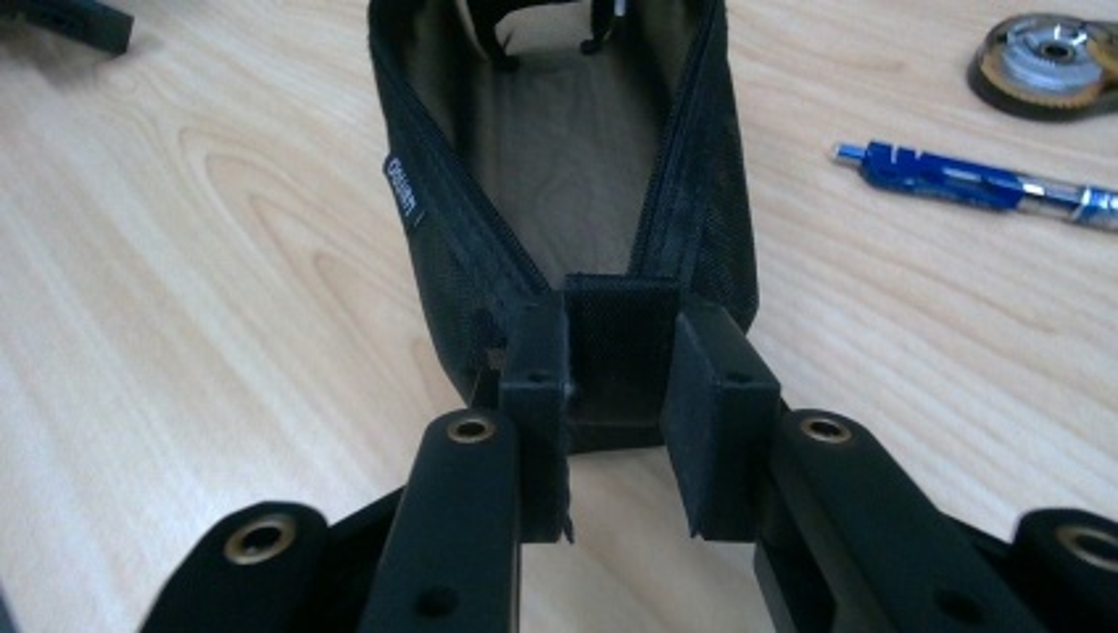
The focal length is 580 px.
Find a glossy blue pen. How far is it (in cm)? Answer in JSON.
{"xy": [984, 185], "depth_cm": 19.2}
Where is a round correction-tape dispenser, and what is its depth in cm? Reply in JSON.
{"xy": [1050, 59], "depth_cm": 21.4}
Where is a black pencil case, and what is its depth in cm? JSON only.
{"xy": [568, 172], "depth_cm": 22.2}
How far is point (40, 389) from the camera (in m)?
0.192
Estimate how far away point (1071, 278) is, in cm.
17.9
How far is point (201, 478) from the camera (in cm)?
16.9
